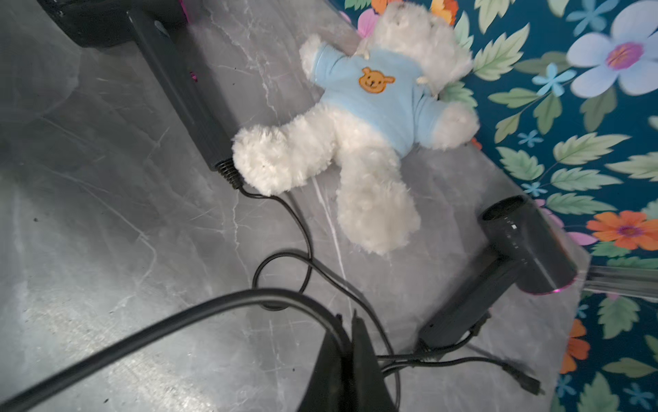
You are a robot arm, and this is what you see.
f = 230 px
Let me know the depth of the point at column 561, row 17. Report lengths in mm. Around 239 millimetres
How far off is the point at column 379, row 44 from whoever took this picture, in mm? Around 266 millimetres
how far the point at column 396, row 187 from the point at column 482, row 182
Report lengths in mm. Around 273 millimetres
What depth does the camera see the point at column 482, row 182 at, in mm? Around 383 millimetres
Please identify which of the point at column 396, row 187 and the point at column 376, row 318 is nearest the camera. The point at column 396, row 187
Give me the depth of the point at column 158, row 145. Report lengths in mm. Around 263 millimetres
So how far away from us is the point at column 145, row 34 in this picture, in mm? Around 240 millimetres
